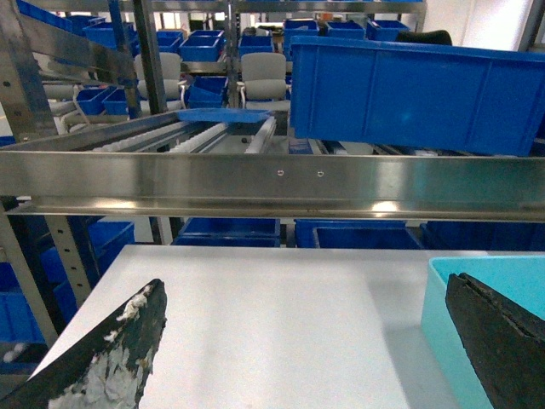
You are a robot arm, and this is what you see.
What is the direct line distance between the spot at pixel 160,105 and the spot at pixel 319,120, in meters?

Around 0.823 metres, point to point.

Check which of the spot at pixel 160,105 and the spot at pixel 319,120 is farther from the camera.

The spot at pixel 160,105 is deeper.

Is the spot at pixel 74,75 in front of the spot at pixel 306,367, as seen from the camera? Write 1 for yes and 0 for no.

0

